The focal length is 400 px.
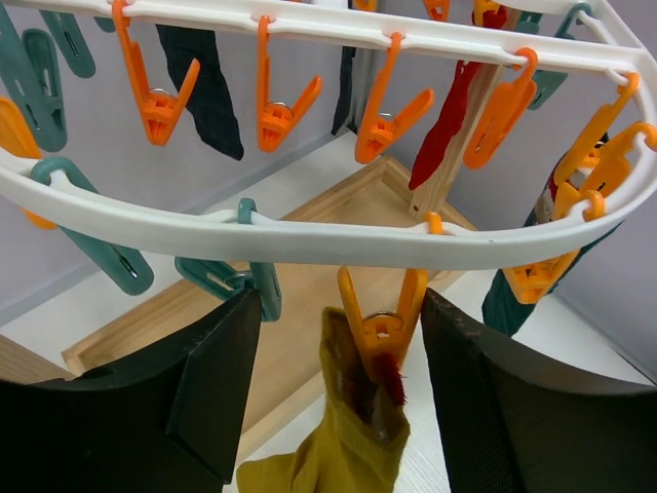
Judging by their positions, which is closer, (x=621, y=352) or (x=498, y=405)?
(x=498, y=405)

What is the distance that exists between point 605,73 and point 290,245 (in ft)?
0.639

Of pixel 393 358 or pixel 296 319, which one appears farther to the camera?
pixel 296 319

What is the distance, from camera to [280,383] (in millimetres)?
532

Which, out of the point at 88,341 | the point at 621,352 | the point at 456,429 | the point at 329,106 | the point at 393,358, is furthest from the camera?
the point at 329,106

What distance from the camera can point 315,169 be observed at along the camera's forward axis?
0.749 metres

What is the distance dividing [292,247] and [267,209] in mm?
596

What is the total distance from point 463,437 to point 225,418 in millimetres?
61

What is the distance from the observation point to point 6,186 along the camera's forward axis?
0.115 m

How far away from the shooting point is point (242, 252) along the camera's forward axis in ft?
0.370

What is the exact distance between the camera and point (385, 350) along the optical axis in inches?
5.45

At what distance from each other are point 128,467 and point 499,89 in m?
0.231

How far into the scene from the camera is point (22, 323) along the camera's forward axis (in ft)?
1.854

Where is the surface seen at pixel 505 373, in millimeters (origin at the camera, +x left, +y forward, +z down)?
(-31, 73, 23)

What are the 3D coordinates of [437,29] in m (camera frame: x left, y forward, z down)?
(-0.049, 0.189, -0.104)

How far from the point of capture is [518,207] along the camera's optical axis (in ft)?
2.088

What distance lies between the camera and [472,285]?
2.070ft

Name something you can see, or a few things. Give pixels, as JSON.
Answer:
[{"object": "orange clip", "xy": [382, 327]}, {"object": "red sock", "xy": [452, 113]}, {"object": "navy sock", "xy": [205, 87]}, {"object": "mustard sock", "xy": [344, 437]}]
